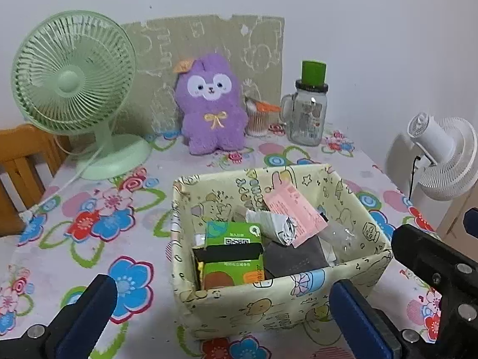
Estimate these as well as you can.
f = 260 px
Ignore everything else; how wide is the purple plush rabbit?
Approximately 0.132 m.
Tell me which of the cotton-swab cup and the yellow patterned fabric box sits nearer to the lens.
The yellow patterned fabric box.
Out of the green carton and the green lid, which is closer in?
The green carton.
